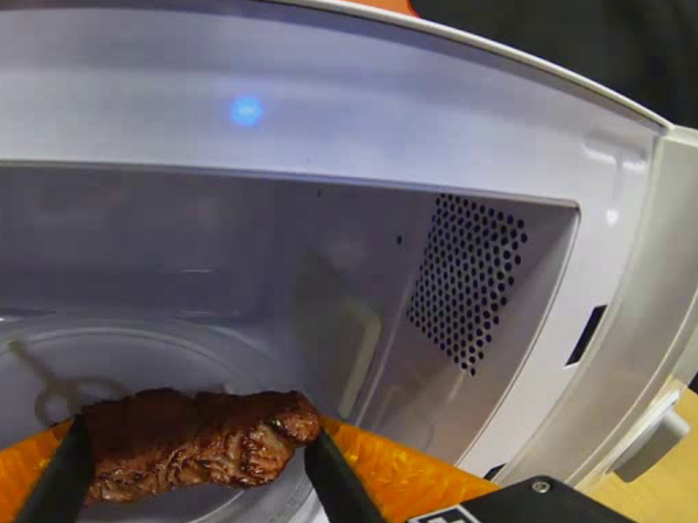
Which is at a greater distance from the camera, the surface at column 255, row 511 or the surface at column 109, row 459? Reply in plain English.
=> The surface at column 255, row 511, I'd say.
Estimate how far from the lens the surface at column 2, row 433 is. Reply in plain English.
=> I'd say 17.0 centimetres.
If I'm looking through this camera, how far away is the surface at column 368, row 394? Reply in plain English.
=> Roughly 20.8 centimetres.
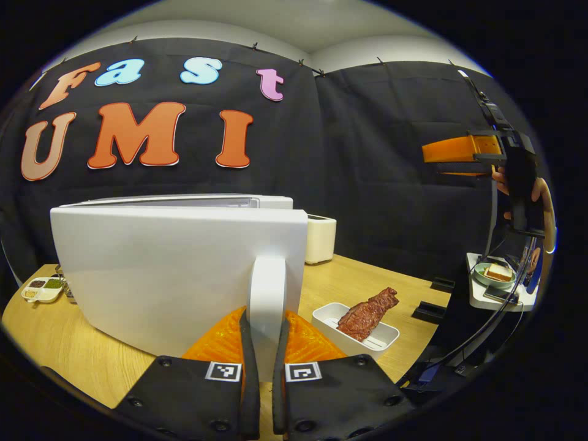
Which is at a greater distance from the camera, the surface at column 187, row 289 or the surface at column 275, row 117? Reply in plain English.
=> The surface at column 275, row 117, I'd say.
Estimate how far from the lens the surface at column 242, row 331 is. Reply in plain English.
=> I'd say 9.0 centimetres.
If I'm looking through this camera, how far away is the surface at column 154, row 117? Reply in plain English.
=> Roughly 51.4 centimetres.
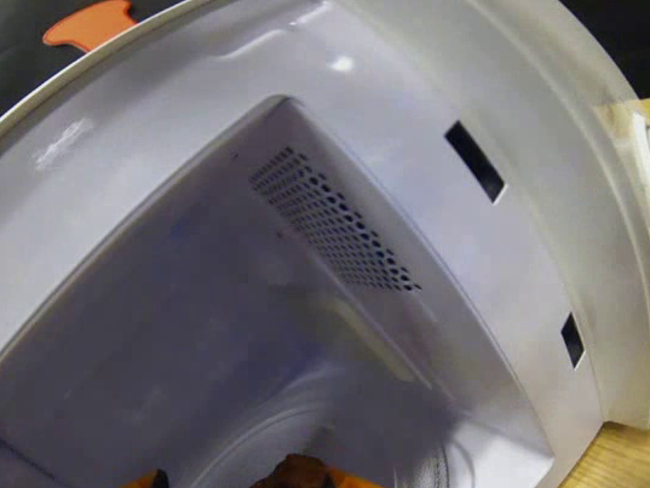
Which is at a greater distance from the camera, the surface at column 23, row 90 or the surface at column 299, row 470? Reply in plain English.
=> The surface at column 23, row 90, I'd say.
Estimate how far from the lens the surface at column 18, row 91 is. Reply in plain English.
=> I'd say 41.3 centimetres.
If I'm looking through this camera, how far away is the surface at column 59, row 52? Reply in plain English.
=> Roughly 45.2 centimetres.
